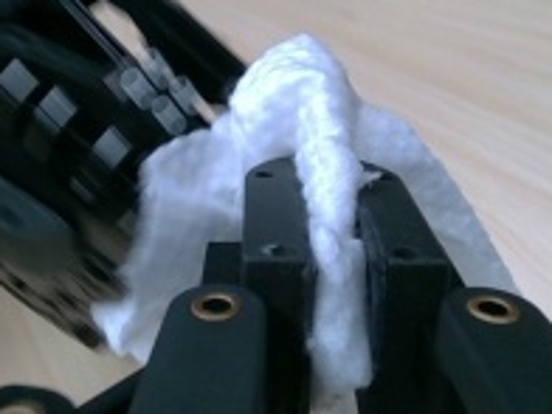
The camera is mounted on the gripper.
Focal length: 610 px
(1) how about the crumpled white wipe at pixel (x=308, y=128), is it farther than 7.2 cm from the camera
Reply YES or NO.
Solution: YES
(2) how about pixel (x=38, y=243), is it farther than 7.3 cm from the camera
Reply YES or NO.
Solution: YES
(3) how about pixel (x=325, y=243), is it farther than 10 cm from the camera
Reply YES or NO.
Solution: NO
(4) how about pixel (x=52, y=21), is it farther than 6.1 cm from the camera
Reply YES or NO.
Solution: YES
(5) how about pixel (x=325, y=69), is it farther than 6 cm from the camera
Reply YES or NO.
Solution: YES
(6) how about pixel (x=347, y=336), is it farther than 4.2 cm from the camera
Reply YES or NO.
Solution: YES
